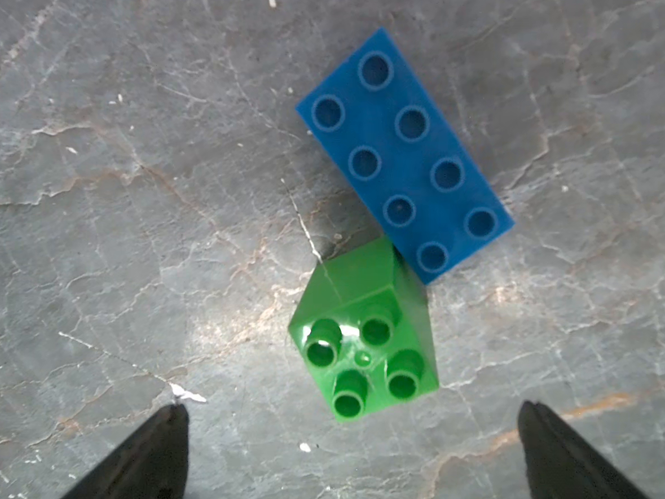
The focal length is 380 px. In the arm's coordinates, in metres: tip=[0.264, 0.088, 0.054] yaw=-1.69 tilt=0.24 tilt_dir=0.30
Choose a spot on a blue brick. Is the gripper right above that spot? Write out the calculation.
Blue brick: pixel (403, 152)
Spot straight below the gripper: (361, 397)
Offset right in the image ≈ 0.010 m
Offset up in the image ≈ 0.062 m
Image right, in the arm's axes = (cos(yaw), sin(yaw)) = (cos(-1.69), sin(-1.69)) = (-0.119, -0.993)
Image up, in the arm's axes = (-sin(yaw), cos(yaw)) = (0.993, -0.119)
Move = offset right * image right + offset up * image up = 0.010 * (-0.119, -0.993) + 0.062 * (0.993, -0.119) = (0.060, -0.017) m
Target = tip + move = (0.264, 0.088) + (0.060, -0.017) = (0.324, 0.071) m
Length of the move = sqrt(0.060^2 + (-0.017)^2) = 0.062 m
Lined up (within 0.02 m)? 0.062 >= 0.02, so no
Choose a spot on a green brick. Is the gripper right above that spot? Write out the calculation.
Green brick: pixel (367, 334)
Spot straight below the gripper: (361, 397)
Offset right in the image ≈ 0.002 m
Offset up in the image ≈ 0.019 m
Image right, in the arm's axes = (cos(yaw), sin(yaw)) = (cos(-1.69), sin(-1.69)) = (-0.119, -0.993)
Image up, in the arm's axes = (-sin(yaw), cos(yaw)) = (0.993, -0.119)
Move = offset right * image right + offset up * image up = 0.002 * (-0.119, -0.993) + 0.019 * (0.993, -0.119) = (0.019, -0.004) m
Target = tip + move = (0.264, 0.088) + (0.019, -0.004) = (0.283, 0.084) m
Length of the move = sqrt(0.019^2 + (-0.004)^2) = 0.019 m
Lined up (within 0.02 m)? 0.019 < 0.02, so yes
